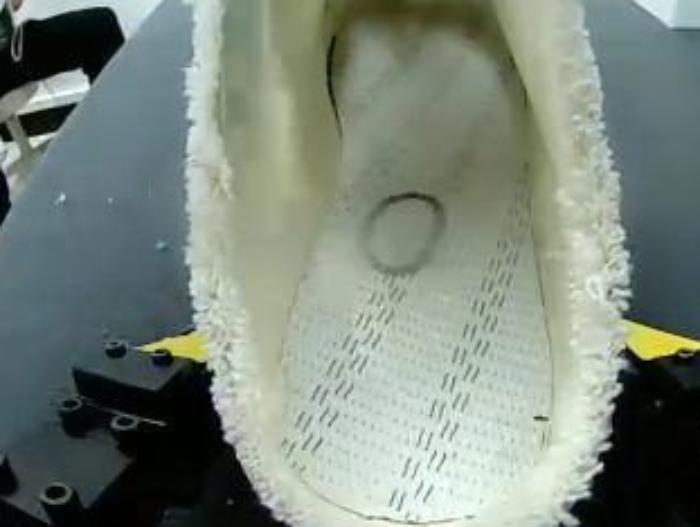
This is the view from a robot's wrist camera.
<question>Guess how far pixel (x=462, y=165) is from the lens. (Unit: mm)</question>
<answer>Approximately 145 mm.</answer>
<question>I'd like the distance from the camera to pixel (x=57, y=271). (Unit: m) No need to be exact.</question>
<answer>Looks like 0.15 m.</answer>
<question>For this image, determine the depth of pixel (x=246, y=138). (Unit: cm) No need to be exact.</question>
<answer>10 cm from the camera.</answer>
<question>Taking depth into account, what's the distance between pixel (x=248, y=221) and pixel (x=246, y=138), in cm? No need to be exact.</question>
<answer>That's roughly 2 cm.</answer>
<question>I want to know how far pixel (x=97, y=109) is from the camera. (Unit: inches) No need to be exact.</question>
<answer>Around 9 in.</answer>
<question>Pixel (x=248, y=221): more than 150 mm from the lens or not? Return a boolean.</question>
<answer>false</answer>
